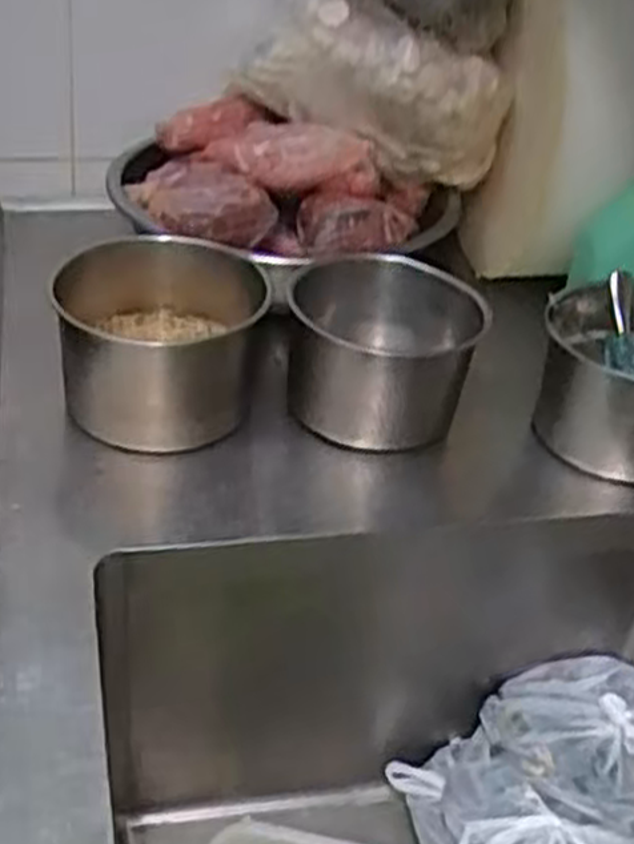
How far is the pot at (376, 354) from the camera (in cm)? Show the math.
Endpoints: (291, 324), (492, 324)
Real span ~ 18.2 cm
Apparent span = 492 - 291 = 201 px
Focal length ~ 1020 px
Depth = focal length * real span / apparent span = 1020 * 18.2 / 201 = 92.4 cm
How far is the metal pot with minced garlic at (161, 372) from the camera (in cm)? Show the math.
Endpoints: (50, 300), (271, 300)
Real span ~ 20.0 cm
Apparent span = 271 - 50 = 221 px
Depth = focal length * real span / apparent span = 1020 * 20.0 / 221 = 92.3 cm
